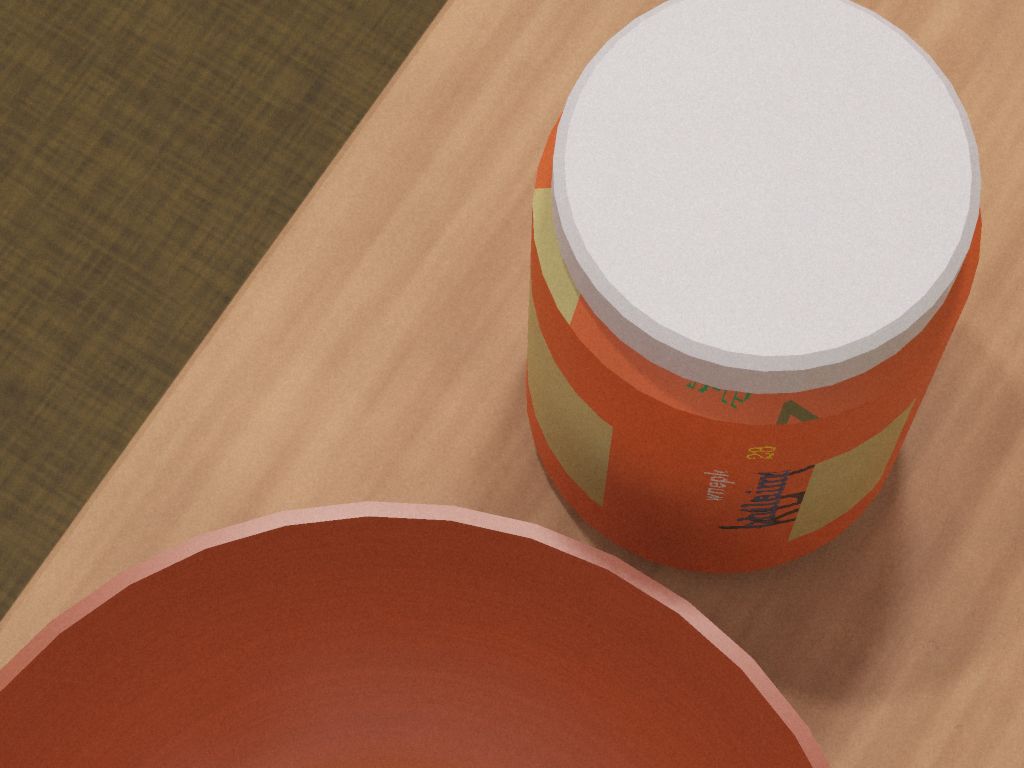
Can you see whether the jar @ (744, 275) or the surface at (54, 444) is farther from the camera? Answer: the surface at (54, 444)
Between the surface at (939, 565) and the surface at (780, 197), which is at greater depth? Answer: the surface at (939, 565)
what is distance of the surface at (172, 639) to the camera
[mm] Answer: around 509 mm
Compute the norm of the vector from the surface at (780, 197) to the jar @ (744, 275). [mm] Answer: around 16 mm
